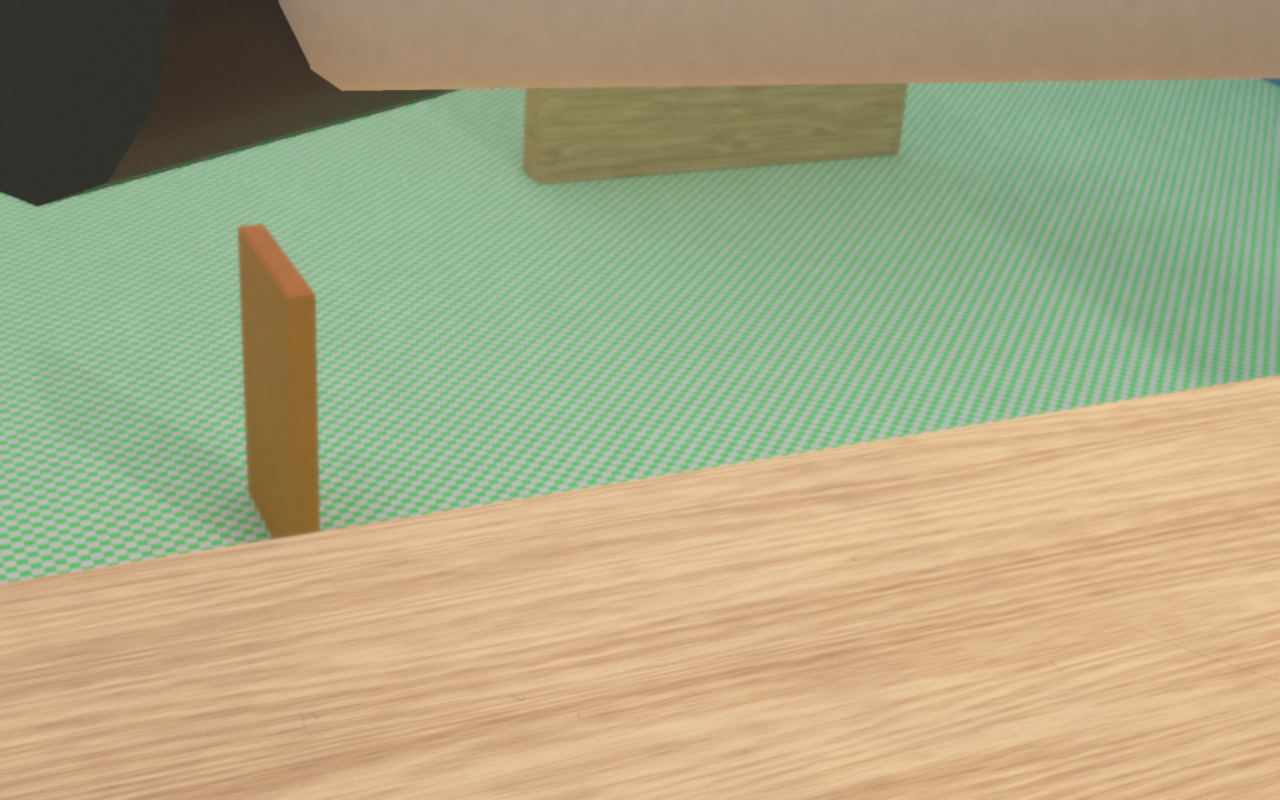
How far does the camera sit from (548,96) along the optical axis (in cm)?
322.1

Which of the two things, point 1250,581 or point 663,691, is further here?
point 1250,581

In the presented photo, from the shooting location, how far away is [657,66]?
241mm

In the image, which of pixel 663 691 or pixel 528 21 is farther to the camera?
pixel 663 691

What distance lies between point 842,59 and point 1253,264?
312.8cm

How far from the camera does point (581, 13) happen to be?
23.3cm

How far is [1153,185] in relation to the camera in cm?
355.0

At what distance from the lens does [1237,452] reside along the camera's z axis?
646 millimetres

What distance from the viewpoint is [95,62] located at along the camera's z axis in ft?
0.820

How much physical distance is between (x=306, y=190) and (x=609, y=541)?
8.947ft

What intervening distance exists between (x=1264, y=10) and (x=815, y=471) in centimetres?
42.3

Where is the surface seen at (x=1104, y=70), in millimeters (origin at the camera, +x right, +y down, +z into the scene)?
(59, -42, 216)

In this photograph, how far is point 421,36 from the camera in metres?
0.250

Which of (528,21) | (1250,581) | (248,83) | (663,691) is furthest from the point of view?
(1250,581)

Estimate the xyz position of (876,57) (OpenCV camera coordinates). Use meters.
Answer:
(0.031, -0.045, 0.222)

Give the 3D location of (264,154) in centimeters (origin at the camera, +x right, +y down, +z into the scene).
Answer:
(-73.8, -48.2, 335.4)

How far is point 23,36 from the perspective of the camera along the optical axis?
0.846 ft

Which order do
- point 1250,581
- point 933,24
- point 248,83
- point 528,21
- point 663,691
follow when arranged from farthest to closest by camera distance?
point 1250,581 → point 663,691 → point 248,83 → point 528,21 → point 933,24

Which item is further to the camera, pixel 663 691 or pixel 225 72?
pixel 663 691

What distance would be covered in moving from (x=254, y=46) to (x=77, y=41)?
0.025 m

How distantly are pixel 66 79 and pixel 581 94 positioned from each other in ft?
9.977

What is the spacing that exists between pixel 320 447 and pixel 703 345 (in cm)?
66.5

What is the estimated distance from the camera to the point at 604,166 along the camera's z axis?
3.335 meters
